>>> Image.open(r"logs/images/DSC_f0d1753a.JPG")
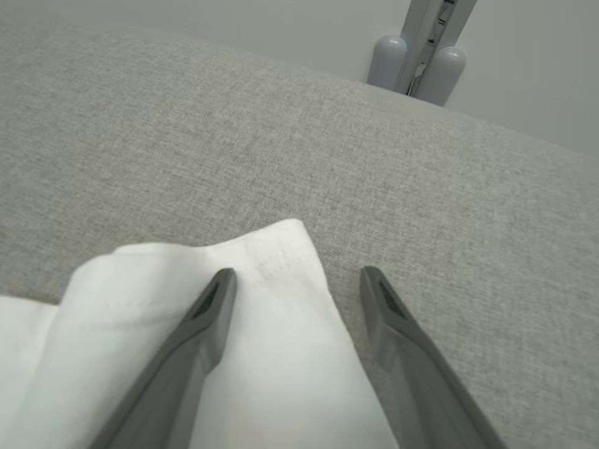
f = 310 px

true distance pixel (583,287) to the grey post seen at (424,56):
13 in.
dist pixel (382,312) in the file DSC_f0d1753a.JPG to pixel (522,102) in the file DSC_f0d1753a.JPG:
16 in.
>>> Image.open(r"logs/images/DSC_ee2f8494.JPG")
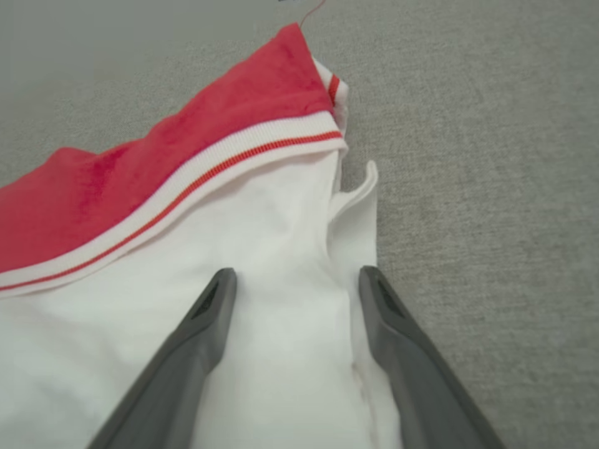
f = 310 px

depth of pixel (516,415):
3 in.
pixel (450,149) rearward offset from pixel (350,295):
1 in.
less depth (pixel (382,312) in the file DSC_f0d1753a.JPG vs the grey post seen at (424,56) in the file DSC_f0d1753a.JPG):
Pixel (382,312) in the file DSC_f0d1753a.JPG.
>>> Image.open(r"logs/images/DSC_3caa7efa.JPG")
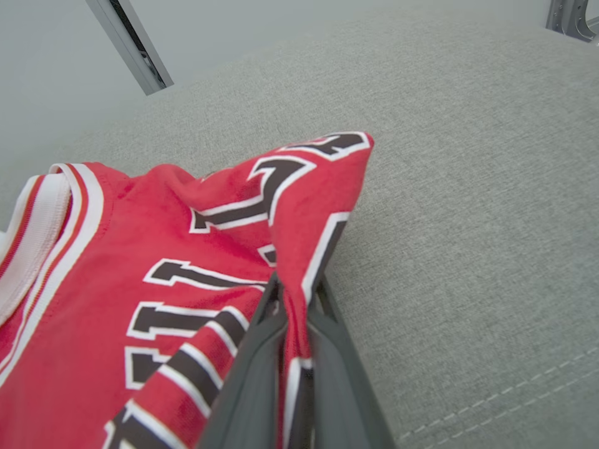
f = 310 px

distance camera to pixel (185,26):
23 in.
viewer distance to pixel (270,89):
11 in.
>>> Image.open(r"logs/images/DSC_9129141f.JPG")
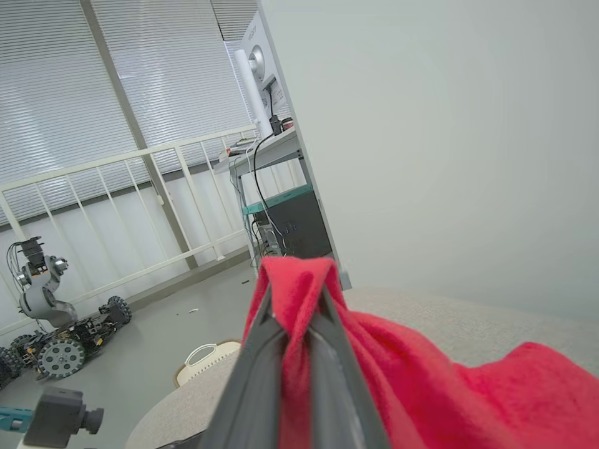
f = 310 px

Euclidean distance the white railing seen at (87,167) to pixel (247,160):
38 in.
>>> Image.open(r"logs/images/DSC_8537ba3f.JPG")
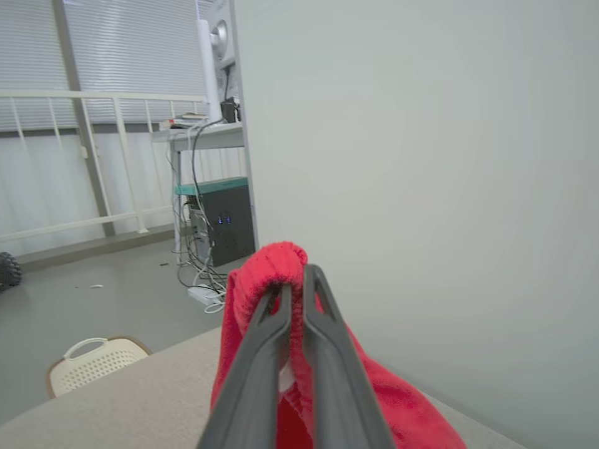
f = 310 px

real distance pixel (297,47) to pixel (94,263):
63 in.
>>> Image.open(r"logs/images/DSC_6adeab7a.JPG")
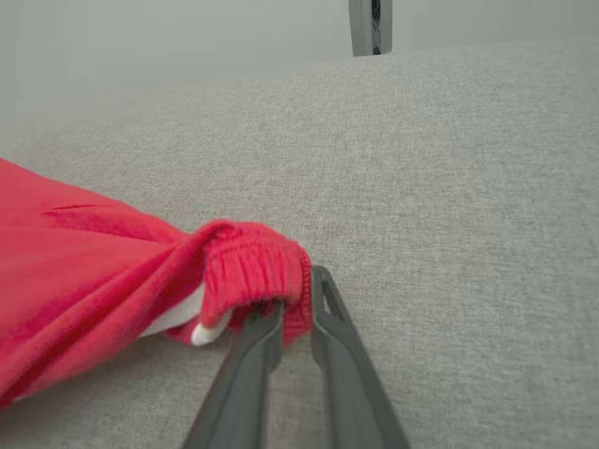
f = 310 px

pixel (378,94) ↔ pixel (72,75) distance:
28 in.
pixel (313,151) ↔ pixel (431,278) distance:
4 in.
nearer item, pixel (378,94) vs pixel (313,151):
Pixel (313,151).
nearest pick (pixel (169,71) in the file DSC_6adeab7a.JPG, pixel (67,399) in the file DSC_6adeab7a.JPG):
Pixel (67,399) in the file DSC_6adeab7a.JPG.
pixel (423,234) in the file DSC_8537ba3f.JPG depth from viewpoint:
22 in.
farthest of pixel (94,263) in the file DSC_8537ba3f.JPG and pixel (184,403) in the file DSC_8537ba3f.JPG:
Pixel (94,263) in the file DSC_8537ba3f.JPG.
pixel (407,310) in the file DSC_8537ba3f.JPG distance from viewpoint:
25 in.
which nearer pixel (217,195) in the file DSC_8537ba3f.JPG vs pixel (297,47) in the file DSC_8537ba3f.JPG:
Pixel (297,47) in the file DSC_8537ba3f.JPG.
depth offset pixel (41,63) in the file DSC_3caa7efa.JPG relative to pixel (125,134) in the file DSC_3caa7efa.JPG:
10 in.
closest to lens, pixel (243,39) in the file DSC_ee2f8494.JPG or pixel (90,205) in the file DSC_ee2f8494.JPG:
Pixel (90,205) in the file DSC_ee2f8494.JPG.
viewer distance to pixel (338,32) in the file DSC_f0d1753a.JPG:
14 in.
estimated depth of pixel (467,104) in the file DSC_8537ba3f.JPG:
18 in.
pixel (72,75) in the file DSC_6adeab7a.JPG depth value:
25 in.
